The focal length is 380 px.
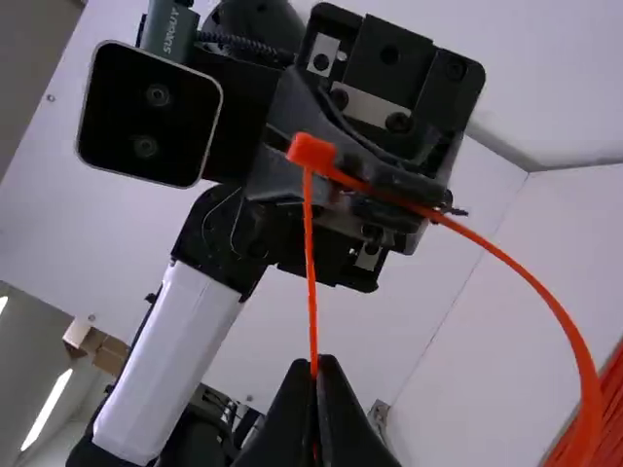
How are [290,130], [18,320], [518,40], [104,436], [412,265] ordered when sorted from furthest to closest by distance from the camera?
[18,320]
[412,265]
[518,40]
[104,436]
[290,130]

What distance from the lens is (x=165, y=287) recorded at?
258 millimetres

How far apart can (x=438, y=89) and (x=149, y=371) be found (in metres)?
0.265

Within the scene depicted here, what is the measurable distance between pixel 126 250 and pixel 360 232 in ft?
2.632

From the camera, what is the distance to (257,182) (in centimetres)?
13.1

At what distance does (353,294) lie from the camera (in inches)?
33.60

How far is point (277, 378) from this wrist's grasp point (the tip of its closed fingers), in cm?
82.7

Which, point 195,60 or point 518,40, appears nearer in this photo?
point 195,60

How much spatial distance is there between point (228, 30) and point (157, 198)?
0.674 m

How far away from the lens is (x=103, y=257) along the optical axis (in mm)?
821

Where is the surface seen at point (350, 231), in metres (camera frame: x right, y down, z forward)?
(0.014, -0.003, 0.141)

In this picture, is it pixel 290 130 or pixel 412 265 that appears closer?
pixel 290 130

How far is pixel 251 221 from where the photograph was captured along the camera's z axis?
14.6 centimetres

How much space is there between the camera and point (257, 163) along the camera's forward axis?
0.443 feet

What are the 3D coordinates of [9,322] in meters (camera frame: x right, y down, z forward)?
(-2.078, 0.579, 2.586)

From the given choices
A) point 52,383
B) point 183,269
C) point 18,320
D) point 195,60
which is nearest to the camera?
point 195,60

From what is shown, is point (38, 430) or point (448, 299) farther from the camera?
point (38, 430)

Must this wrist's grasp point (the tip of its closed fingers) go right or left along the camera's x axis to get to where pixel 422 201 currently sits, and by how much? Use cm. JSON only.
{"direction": "right", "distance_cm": 1.9}

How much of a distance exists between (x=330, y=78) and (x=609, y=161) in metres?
0.736

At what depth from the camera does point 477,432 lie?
0.597m

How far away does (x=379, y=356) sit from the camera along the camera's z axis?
34.24 inches

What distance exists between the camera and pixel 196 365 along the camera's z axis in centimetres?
27.6

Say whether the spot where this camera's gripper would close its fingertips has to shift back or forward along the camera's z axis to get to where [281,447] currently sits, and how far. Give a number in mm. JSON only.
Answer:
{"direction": "back", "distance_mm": 39}

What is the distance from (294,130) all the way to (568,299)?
2.013 ft

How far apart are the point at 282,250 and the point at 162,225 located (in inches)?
29.13

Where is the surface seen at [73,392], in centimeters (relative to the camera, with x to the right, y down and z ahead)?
(-249.0, 161.0, 393.2)

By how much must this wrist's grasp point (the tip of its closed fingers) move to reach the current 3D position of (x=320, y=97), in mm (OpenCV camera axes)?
(2, -74, 11)
